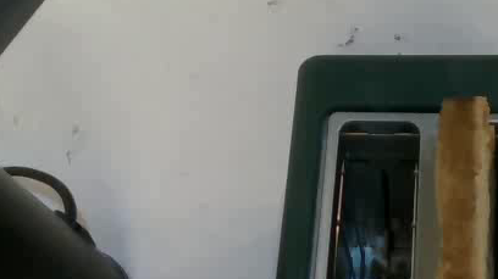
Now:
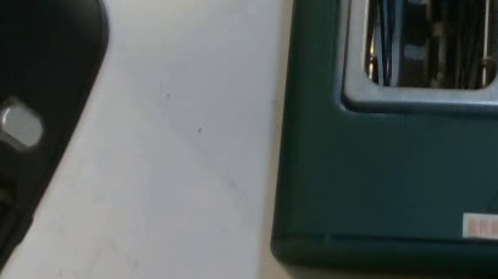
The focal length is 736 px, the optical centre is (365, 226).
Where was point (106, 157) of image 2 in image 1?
out of view
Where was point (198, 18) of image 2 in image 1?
out of view
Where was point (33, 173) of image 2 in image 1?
out of view
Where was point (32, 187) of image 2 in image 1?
out of view
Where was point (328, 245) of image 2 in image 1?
out of view
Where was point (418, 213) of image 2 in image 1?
out of view
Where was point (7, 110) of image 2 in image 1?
out of view
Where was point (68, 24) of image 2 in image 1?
out of view
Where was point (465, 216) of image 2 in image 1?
out of view
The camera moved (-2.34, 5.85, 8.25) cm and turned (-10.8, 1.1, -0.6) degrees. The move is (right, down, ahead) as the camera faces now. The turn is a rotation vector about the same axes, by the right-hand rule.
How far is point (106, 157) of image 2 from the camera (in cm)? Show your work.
Same point in image 1: out of view, so can't triangulate
Depth ≈ 36.0 cm
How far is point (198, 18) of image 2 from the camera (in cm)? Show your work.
Same point in image 1: out of view, so can't triangulate
Depth ≈ 37.4 cm
